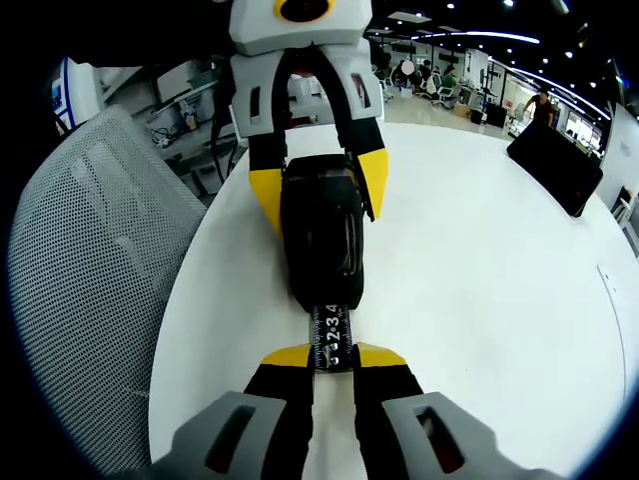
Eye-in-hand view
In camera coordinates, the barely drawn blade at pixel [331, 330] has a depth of 4.8 inches.
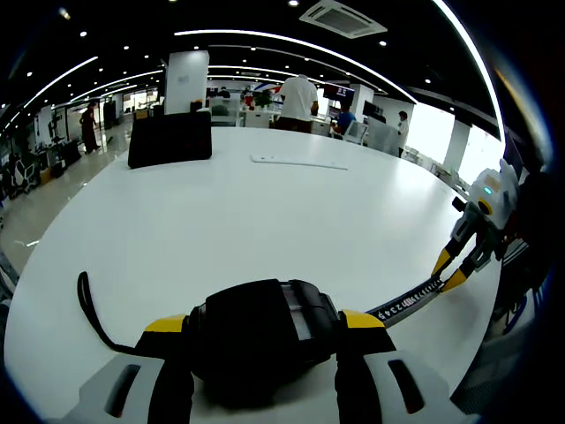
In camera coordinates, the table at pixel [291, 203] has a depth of 11.9 inches.
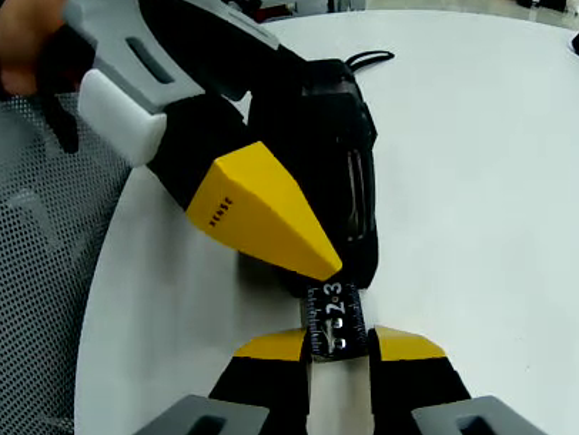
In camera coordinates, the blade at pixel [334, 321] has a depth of 4.6 inches.
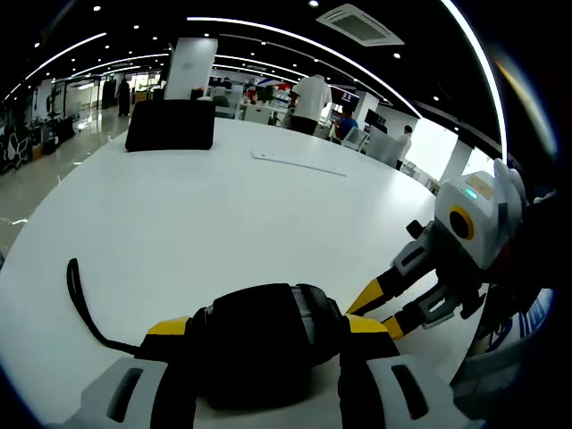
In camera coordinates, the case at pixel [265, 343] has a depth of 2.6 inches.
